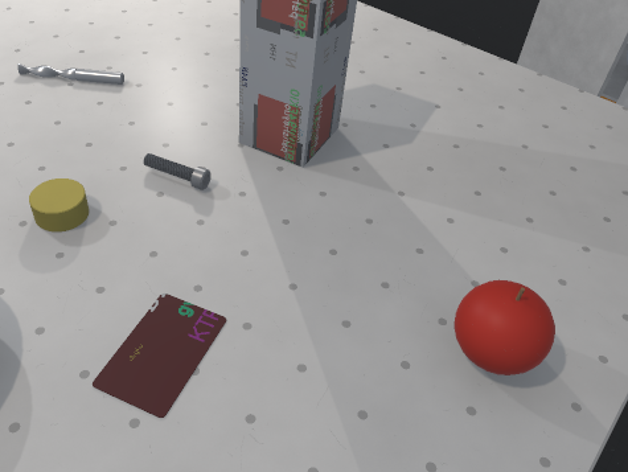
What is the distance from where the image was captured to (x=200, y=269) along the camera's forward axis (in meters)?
0.459

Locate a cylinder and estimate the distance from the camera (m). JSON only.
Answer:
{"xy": [58, 204], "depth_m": 0.464}

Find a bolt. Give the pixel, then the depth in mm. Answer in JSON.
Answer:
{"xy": [180, 172], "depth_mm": 519}

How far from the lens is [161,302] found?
1.418 feet

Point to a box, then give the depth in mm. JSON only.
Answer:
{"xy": [296, 32], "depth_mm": 473}

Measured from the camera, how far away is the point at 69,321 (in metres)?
0.413

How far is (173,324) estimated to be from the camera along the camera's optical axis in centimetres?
41.9

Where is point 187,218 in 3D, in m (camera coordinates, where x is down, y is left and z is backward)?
(-0.014, 0.105, -0.496)

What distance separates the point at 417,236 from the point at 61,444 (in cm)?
30.8

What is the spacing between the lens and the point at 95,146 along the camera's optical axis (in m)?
0.554

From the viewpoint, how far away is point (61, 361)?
39.0 cm

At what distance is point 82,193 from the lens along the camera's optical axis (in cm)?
47.5

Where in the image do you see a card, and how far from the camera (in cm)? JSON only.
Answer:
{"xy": [160, 354], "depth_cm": 40.1}

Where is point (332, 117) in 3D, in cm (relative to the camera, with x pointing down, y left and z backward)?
(-11.4, -1.7, -57.8)

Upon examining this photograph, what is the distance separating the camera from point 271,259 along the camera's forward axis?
47.3cm
